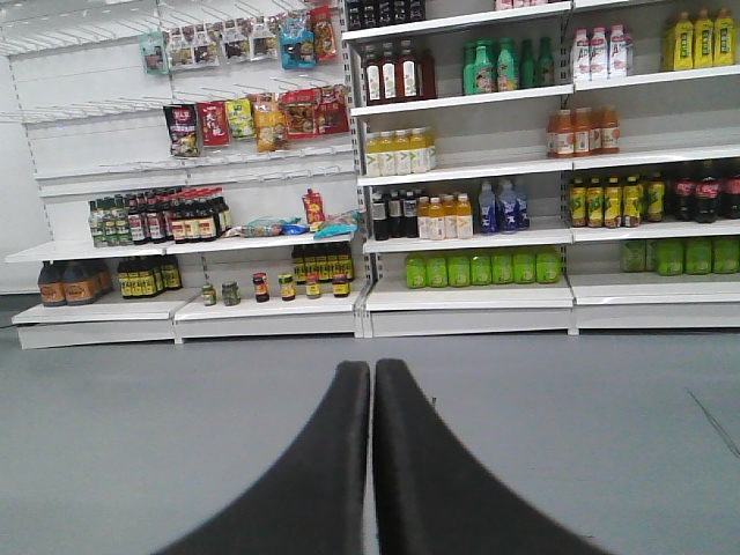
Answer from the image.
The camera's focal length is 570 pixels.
- Checking: how far is the dark divider at (302, 509) from my camera right now? Tell me briefly.
- Somewhere near 0.066 metres.
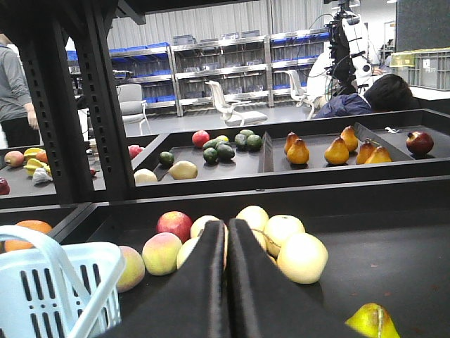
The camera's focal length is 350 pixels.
- Checking: how far is the dark divider at (185, 309) from my camera right now? Tell me briefly.
- Somewhere near 0.067 metres.
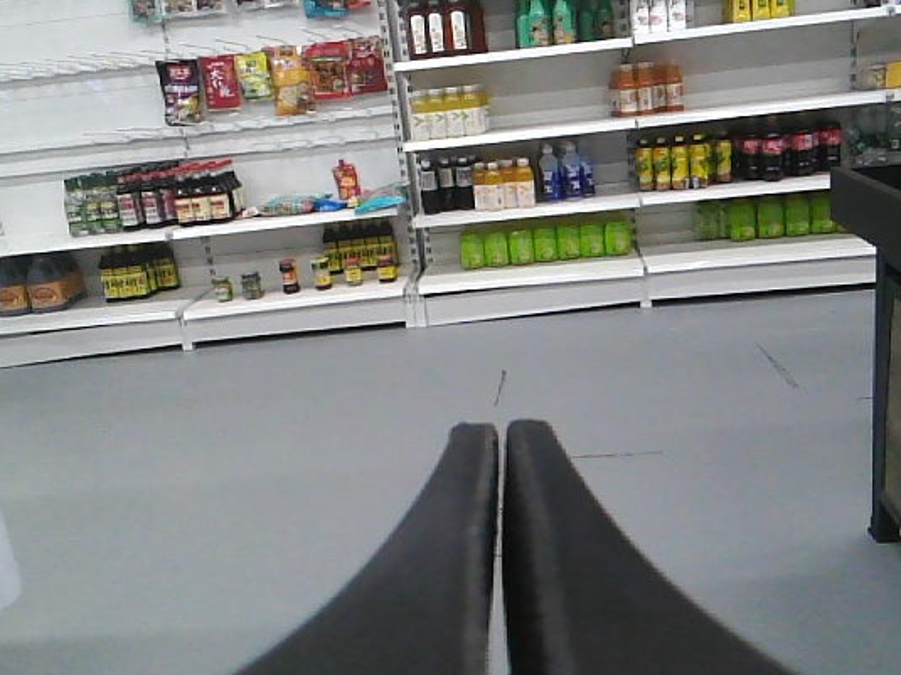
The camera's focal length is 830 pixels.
- Checking: how far is the dark divider at (602, 633) from my camera right now? Tell me briefly.
- Somewhere near 0.068 metres.
